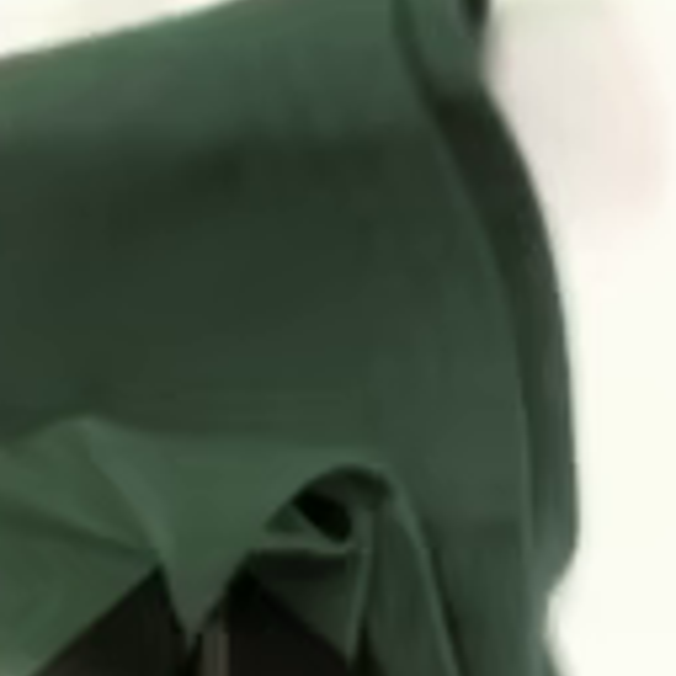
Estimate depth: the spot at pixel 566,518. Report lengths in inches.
Roughly 8.5 in from the viewpoint.

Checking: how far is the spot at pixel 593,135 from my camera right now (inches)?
About 7.9 in from the camera.

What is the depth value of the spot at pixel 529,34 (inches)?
About 7.9 in from the camera.

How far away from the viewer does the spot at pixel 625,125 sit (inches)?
Its depth is about 7.8 in.

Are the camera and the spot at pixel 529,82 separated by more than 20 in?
no

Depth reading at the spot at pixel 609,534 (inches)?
I'd estimate 8.5 in.

